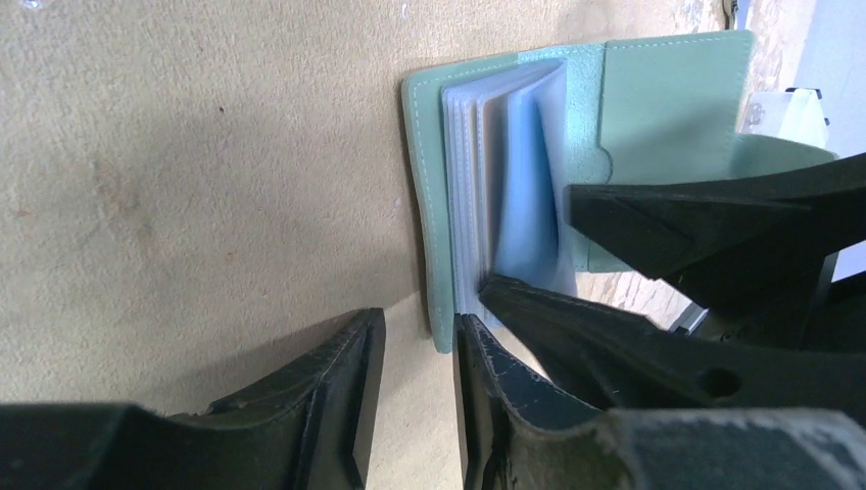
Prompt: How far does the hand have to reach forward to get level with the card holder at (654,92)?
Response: 85mm

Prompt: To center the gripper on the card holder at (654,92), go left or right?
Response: right

